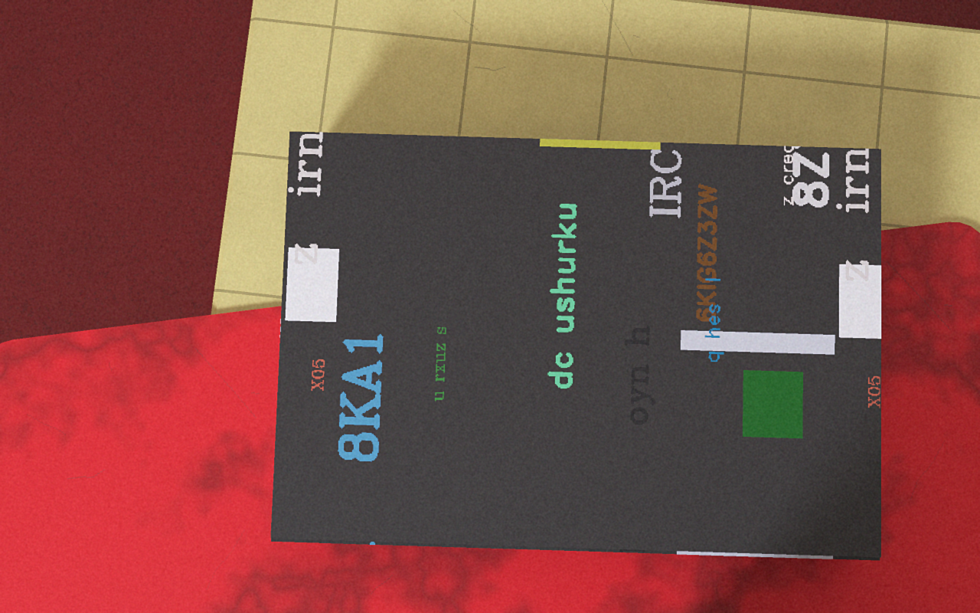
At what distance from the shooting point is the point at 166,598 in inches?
16.97

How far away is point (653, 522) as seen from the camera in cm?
40.1

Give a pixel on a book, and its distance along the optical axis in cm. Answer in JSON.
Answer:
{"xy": [580, 346], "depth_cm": 40.6}

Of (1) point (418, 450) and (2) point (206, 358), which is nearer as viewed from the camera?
(1) point (418, 450)

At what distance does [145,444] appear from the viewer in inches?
17.17

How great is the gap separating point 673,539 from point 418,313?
103mm

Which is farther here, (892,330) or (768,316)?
(892,330)

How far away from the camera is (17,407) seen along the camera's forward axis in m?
0.437

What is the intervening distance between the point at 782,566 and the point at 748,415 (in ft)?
0.198

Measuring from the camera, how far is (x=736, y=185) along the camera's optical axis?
0.412 m

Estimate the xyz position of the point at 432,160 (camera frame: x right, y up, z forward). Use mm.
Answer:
(-18, 45, 412)

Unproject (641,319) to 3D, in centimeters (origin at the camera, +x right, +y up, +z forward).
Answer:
(4.6, -0.4, 40.7)

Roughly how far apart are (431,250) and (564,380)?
0.057m

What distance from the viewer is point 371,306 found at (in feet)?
1.338

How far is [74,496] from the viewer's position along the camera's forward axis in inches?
17.11

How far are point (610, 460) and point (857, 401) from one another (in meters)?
0.077

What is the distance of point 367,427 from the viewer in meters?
0.404
